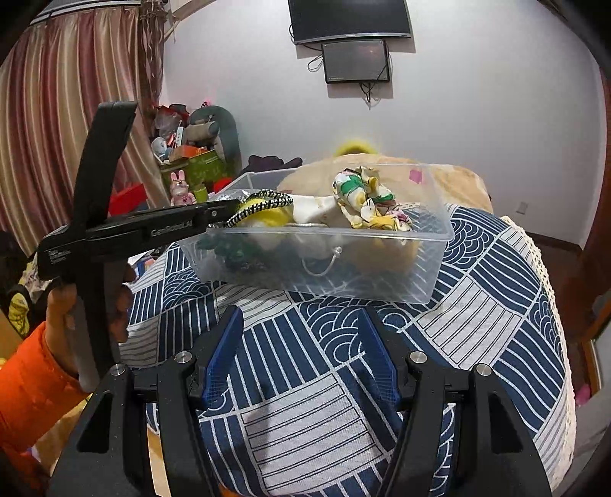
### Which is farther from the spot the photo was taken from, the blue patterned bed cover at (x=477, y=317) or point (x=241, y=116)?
point (x=241, y=116)

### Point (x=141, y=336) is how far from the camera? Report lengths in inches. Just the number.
8.3

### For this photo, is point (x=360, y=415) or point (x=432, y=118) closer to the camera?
point (x=360, y=415)

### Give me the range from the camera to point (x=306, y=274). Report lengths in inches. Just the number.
7.9

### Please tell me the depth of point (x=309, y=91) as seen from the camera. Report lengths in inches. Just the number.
50.9

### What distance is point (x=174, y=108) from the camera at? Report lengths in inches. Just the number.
58.5

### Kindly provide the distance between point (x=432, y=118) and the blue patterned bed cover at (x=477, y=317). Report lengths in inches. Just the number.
57.4

